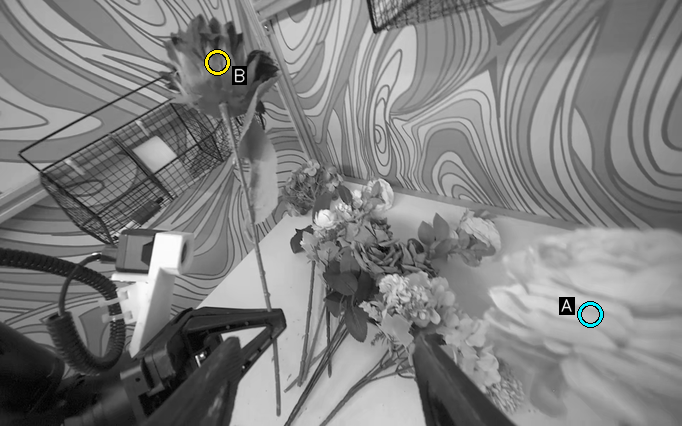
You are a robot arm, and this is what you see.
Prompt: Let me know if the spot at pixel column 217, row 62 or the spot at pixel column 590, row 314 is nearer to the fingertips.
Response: The spot at pixel column 590, row 314.

